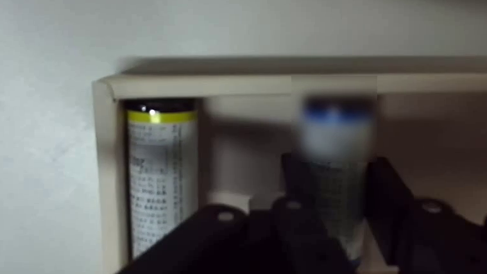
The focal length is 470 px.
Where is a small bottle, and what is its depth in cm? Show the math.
Pixel: (162, 118)
Endpoints: (129, 179), (197, 176)
Size in pixels = sqrt((197 - 129)**2 + (179 - 176)**2) = 68 px
Real size ~ 2.3 cm
Depth = focal length * real size / size in pixels = 470 * 2.3 / 68 = 15.9 cm
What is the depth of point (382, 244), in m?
0.147
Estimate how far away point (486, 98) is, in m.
0.182
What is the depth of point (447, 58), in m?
0.178
